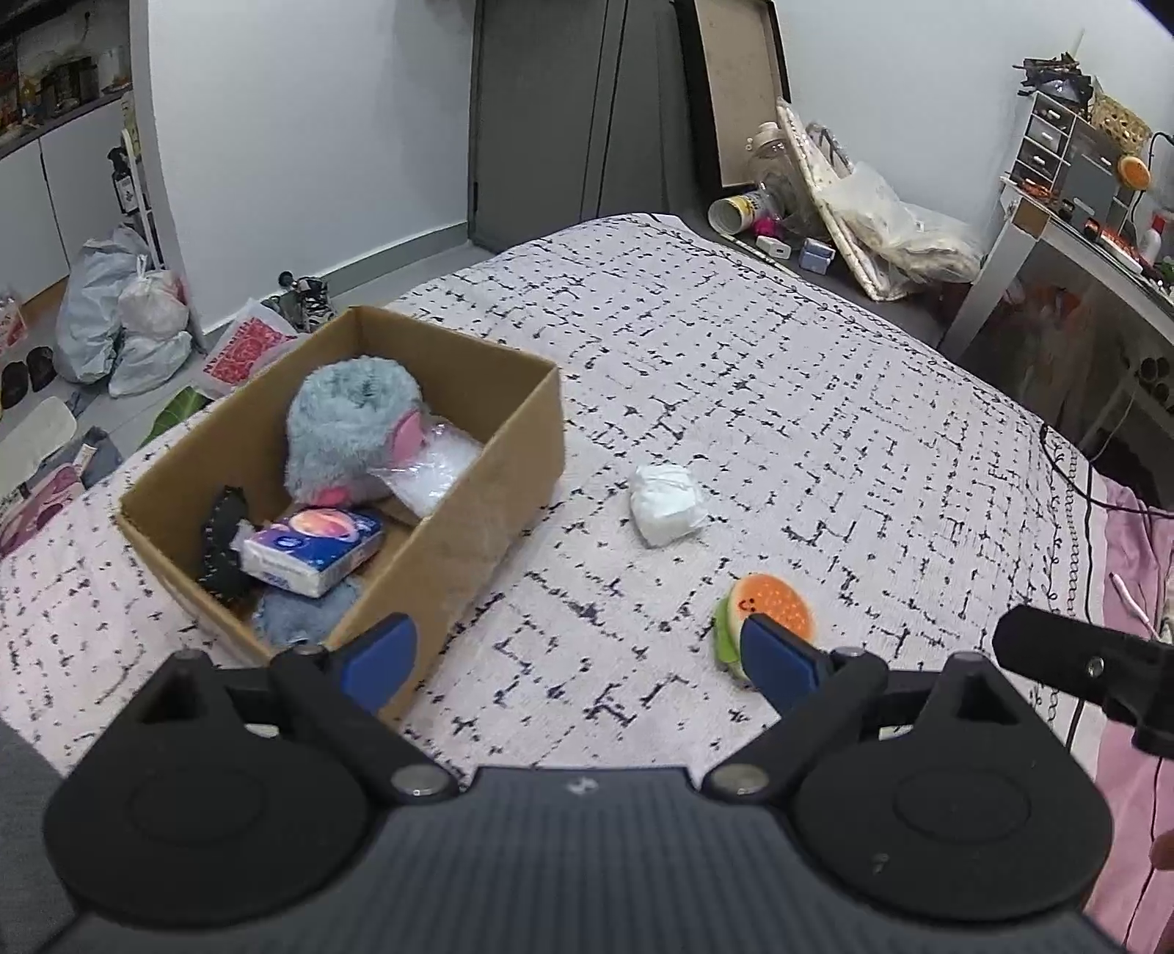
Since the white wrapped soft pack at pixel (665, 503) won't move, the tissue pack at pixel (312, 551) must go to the right in the image to meet it.
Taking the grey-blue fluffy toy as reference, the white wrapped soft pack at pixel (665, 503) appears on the right side in the photo.
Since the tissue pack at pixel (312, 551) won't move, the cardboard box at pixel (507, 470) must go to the left in the image to meet it.
